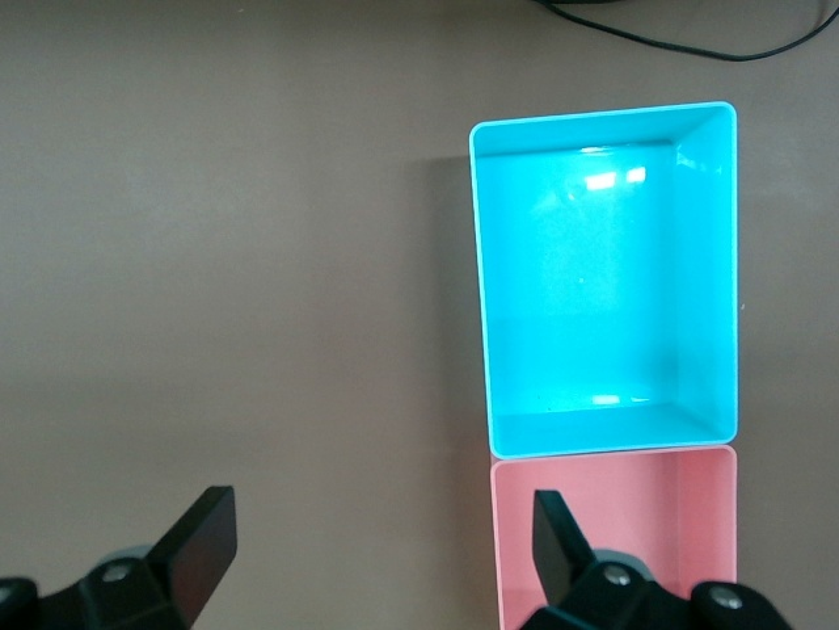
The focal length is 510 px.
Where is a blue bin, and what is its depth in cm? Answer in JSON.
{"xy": [607, 209], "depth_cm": 56.5}
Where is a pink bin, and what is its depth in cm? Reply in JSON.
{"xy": [660, 505], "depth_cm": 60.1}
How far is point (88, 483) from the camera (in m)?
0.62
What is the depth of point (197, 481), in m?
0.62
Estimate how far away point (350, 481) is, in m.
0.61
